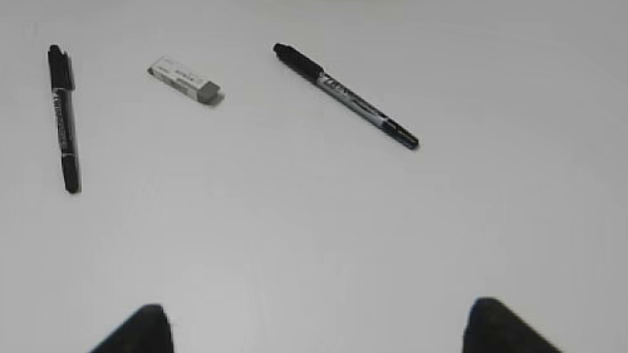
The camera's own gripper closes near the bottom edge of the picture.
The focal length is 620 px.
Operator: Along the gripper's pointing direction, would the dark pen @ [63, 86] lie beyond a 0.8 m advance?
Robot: Nope
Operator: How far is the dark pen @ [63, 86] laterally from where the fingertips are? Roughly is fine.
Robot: 7 in to the left
